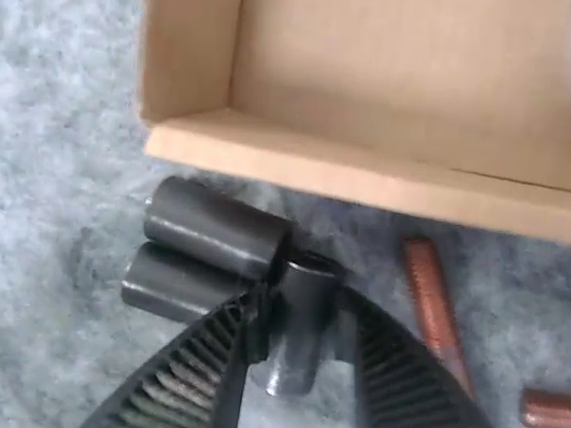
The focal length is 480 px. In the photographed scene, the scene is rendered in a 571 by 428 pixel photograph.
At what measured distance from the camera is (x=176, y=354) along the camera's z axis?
100 mm

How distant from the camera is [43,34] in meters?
0.146

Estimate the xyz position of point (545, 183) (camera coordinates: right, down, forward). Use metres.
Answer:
(0.068, -0.008, 0.124)

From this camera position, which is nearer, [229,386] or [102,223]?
[229,386]

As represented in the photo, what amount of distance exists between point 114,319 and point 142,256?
2.6cm

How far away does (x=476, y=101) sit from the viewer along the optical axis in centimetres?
12.8

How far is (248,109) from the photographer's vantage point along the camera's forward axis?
143 mm

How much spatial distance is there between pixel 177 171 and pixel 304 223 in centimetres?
4.0

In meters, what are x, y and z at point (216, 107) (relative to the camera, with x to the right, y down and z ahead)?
(-0.019, -0.030, 0.140)

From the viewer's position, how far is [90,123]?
0.481ft

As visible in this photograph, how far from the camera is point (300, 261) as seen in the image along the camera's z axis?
0.117 m

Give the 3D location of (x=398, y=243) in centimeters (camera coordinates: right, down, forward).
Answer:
(3.1, 0.8, 12.9)

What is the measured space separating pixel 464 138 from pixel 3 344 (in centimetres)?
15.3

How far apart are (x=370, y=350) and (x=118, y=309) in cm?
8.3

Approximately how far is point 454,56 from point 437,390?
8.7 centimetres

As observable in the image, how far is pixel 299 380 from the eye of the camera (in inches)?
4.89

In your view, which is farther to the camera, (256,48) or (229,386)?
(256,48)

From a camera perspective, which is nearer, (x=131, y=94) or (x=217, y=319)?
(x=217, y=319)

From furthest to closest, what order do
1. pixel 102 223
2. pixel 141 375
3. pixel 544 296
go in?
pixel 102 223
pixel 544 296
pixel 141 375

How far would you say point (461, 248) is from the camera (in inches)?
4.91

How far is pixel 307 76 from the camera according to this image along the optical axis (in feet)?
0.453

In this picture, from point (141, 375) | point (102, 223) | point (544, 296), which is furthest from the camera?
point (102, 223)
